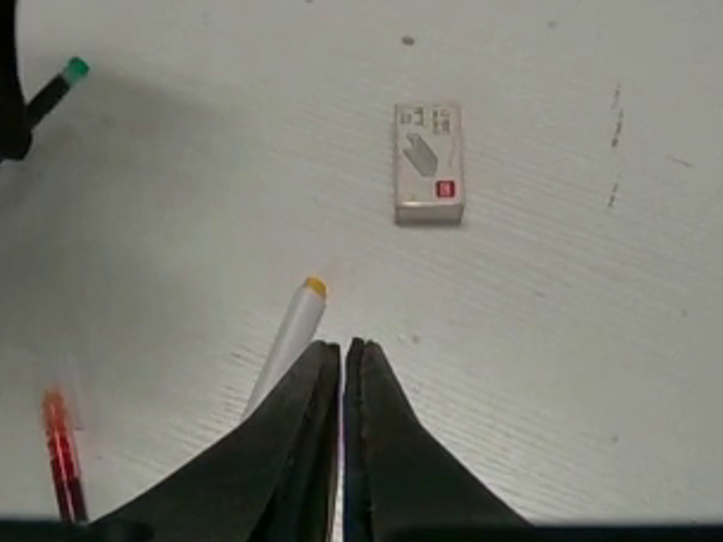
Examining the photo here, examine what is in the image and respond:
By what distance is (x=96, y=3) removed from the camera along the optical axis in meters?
0.474

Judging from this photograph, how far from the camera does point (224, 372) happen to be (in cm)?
38.8

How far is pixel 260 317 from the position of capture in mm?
399

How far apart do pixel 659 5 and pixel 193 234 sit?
26.3cm

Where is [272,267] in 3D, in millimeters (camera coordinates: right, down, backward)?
(-39, -2, -409)

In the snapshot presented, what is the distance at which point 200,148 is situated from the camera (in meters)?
0.435

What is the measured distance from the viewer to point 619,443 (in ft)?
1.226

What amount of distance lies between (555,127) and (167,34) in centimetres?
19.6

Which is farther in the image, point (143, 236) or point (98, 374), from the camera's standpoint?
point (143, 236)

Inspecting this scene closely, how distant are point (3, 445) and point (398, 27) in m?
0.267

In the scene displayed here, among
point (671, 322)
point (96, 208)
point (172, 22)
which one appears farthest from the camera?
point (172, 22)

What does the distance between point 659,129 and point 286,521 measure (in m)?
0.398

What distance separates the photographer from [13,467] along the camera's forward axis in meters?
0.371

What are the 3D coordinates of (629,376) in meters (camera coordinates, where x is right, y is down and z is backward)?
(0.112, 0.044, -0.386)

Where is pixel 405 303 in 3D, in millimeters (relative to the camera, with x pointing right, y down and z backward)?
(19, 14, -401)

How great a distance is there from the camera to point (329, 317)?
398 mm

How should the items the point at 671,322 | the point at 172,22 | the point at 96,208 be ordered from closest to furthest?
the point at 671,322 < the point at 96,208 < the point at 172,22

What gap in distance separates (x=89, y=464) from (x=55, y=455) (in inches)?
0.52

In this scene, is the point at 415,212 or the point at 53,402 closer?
the point at 53,402

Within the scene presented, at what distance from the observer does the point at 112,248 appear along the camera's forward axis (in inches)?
16.26

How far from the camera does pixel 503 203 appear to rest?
0.423 metres

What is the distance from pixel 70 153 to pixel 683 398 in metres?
0.294
